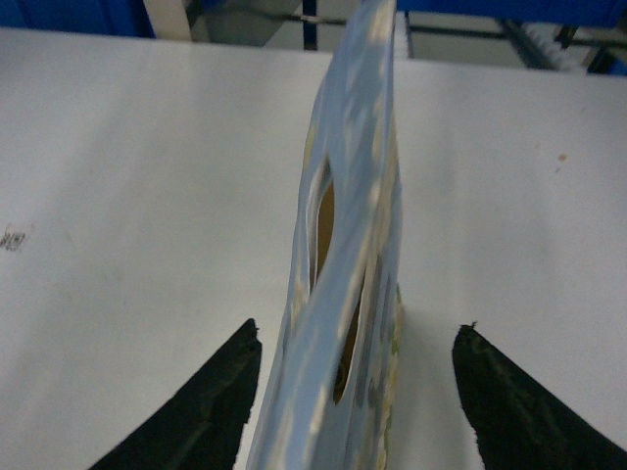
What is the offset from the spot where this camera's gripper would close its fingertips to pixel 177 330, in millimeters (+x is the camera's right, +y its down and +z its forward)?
(-88, 25, 115)

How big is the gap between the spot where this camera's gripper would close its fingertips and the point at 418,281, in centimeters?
14.0

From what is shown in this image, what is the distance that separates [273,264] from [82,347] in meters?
0.113

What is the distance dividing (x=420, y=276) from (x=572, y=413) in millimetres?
163

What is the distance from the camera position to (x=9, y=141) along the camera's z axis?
30.1cm

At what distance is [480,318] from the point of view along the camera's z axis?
0.219 meters

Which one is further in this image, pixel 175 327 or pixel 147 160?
pixel 147 160

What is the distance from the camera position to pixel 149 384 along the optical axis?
19.9 centimetres

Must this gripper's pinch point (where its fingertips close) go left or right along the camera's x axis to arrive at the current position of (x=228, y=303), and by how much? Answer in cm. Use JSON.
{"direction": "left", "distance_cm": 6.2}

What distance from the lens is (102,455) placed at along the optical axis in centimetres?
18.1

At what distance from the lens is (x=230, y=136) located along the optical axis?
1.002 ft

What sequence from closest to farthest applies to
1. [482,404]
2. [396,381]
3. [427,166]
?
[482,404] < [396,381] < [427,166]

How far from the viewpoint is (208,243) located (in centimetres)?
24.9

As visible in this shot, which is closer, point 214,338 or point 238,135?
point 214,338

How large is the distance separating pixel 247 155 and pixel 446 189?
0.483ft

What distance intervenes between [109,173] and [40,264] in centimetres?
8.0

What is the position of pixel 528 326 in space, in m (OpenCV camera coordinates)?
(0.115, 0.046, 0.217)

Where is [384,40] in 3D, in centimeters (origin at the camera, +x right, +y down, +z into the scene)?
(1.3, -4.3, 8.3)

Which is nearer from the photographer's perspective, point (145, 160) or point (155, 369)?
point (155, 369)

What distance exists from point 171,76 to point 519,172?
30.2 cm

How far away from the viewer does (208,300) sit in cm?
22.6

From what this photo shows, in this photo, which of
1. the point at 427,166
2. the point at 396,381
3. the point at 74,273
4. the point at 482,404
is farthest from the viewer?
the point at 427,166

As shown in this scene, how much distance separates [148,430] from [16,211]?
0.885 ft

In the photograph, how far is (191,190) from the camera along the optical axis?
274mm

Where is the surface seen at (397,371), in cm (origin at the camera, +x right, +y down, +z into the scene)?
(3.9, 6.6, 20.1)

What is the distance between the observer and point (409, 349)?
0.681 feet

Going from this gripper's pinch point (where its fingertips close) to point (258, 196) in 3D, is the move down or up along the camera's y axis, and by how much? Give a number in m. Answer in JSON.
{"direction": "up", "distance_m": 0.056}
